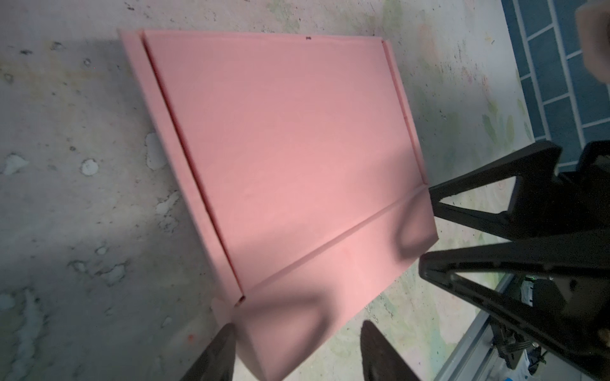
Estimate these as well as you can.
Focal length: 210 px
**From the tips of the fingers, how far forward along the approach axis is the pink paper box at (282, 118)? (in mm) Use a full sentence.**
Moving straight along its axis, the tool tip reaches the level of the pink paper box after 50 millimeters.

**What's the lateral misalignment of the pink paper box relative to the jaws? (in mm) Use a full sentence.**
The side-to-side move that centers the gripper on the pink paper box is 6 millimeters to the left.

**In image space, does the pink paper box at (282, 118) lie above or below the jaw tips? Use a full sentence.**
In the image, the pink paper box at (282, 118) is above the jaw tips.

